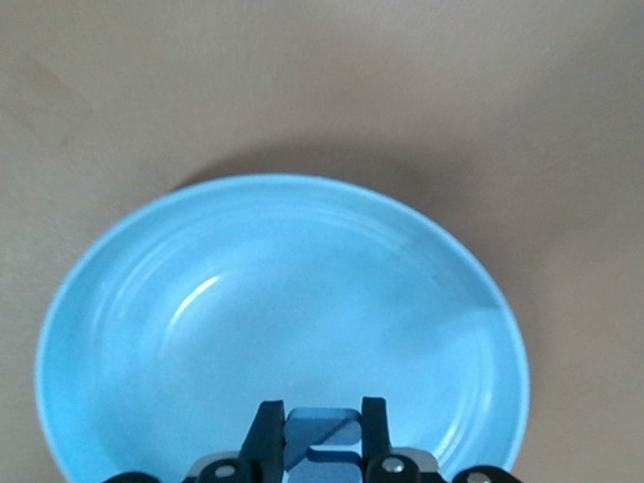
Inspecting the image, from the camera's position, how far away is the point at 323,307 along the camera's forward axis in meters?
0.21

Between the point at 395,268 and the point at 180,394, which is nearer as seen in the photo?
the point at 395,268

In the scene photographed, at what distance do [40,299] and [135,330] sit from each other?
0.147 feet

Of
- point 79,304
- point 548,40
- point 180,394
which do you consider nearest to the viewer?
point 548,40

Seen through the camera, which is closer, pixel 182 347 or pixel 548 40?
pixel 548 40

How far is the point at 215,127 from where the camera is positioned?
19.4 centimetres

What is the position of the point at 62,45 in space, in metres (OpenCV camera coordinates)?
(-0.094, -0.071, 0.187)

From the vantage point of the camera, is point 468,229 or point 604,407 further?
point 604,407

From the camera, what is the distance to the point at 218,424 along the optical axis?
229mm

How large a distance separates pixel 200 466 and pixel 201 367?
9.3 centimetres

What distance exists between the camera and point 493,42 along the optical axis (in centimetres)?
17.9

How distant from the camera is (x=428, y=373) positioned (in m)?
0.22

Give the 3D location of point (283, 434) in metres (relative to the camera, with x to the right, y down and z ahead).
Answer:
(-0.011, 0.056, 0.147)

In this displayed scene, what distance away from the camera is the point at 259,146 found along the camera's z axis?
0.20 m

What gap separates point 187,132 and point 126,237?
45 millimetres

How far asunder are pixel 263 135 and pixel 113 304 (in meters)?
0.09

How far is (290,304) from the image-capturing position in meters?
0.21

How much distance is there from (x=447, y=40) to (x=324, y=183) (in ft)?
0.23

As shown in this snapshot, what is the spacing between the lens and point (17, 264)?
21.6 centimetres

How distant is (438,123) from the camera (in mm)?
189

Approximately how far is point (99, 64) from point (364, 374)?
0.16 metres

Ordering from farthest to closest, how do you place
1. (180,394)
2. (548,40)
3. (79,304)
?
(180,394) → (79,304) → (548,40)

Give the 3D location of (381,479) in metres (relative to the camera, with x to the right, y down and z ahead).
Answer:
(0.014, 0.054, 0.113)
